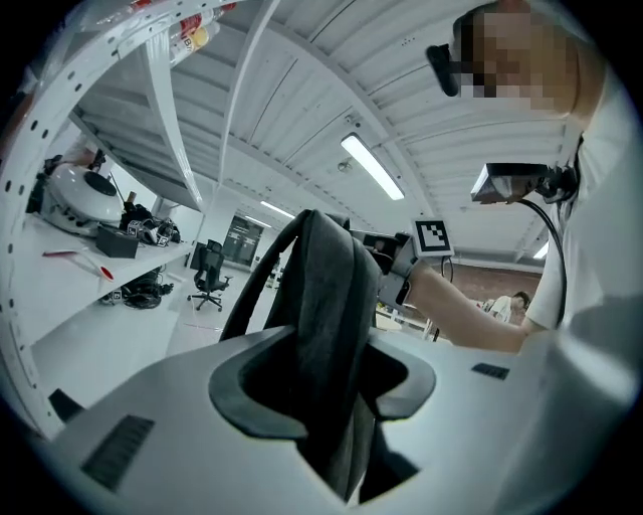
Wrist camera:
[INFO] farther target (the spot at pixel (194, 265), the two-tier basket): Not in the image
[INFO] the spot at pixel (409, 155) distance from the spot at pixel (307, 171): 1.87 m
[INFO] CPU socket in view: No
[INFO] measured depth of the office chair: 2.15 m
